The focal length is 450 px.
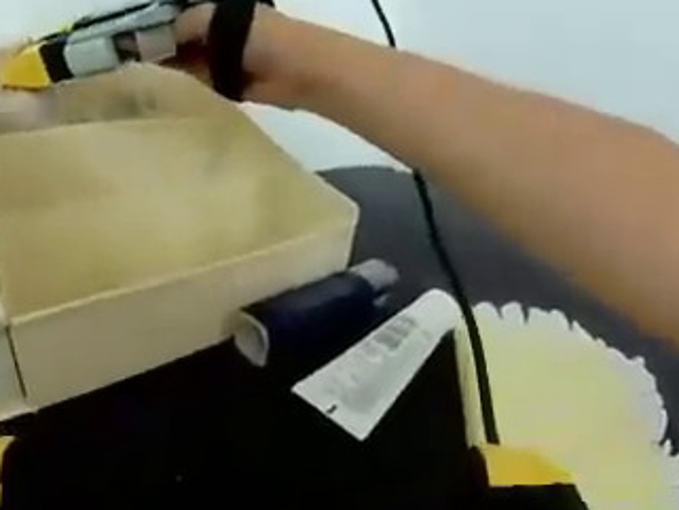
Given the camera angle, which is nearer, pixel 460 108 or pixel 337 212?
pixel 460 108

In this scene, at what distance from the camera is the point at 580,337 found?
0.27 m

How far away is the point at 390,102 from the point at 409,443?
0.17 meters

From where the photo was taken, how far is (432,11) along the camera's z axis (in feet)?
1.90

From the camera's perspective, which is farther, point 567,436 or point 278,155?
point 278,155

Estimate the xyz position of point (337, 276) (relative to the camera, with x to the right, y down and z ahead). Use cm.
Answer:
(-0.1, 1.3, 28.4)

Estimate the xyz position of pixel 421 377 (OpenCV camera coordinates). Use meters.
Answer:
(0.048, 0.067, 0.243)

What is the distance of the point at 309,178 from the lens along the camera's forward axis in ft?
1.00

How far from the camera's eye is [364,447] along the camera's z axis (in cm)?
19.2

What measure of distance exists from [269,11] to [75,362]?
213 mm

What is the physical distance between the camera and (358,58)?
0.748 ft

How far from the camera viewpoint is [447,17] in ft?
1.87

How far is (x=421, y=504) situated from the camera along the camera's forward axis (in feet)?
0.55

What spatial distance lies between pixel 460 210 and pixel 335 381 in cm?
37.9

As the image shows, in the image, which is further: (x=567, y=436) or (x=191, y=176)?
(x=191, y=176)

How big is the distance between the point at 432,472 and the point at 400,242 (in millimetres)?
262

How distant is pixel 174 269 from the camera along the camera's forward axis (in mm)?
274

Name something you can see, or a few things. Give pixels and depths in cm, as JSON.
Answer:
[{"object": "open drawer", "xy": [163, 240], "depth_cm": 27.4}, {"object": "white label", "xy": [379, 362], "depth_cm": 23.2}]
